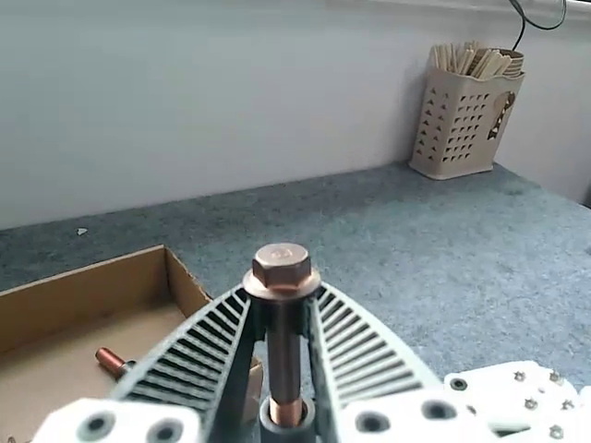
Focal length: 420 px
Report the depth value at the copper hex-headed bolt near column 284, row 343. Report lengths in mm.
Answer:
123 millimeters
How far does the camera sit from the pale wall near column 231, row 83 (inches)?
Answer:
18.9 inches
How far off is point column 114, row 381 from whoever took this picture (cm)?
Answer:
29.1 centimeters
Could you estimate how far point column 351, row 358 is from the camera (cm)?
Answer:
9.3 centimeters
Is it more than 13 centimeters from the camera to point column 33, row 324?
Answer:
Yes
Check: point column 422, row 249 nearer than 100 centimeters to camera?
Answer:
Yes
